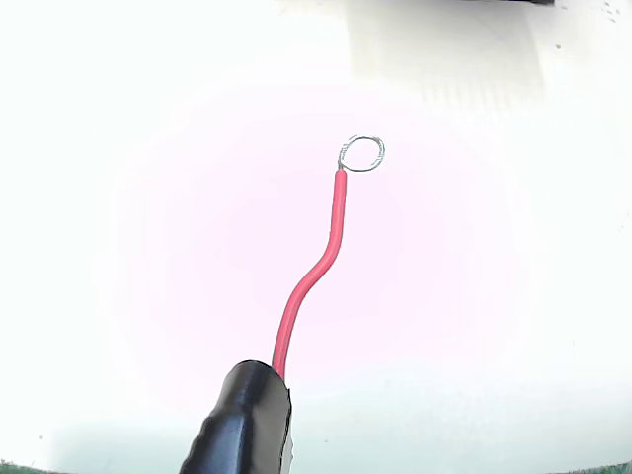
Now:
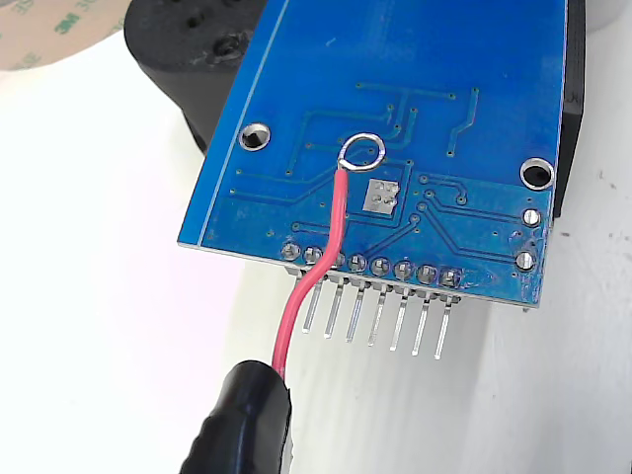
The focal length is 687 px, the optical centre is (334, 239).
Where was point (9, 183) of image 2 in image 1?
[68, 34]
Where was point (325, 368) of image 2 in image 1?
[419, 81]
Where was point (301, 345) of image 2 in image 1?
[395, 70]
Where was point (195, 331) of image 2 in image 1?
[303, 79]
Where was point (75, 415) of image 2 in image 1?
[199, 170]
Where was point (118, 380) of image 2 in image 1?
[240, 130]
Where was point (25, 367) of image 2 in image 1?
[129, 154]
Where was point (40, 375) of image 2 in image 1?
[150, 153]
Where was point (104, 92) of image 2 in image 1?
out of view
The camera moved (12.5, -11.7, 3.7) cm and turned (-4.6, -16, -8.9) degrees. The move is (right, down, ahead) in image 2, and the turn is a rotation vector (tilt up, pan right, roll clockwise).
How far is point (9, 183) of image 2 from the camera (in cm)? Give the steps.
In image 1: (68, 34)
Lens distortion: too large to triangulate
Estimated depth ≈ 28.4 cm
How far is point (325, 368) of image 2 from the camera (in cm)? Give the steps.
In image 1: (419, 81)
Lens distortion: too large to triangulate
Estimated depth ≈ 21.4 cm
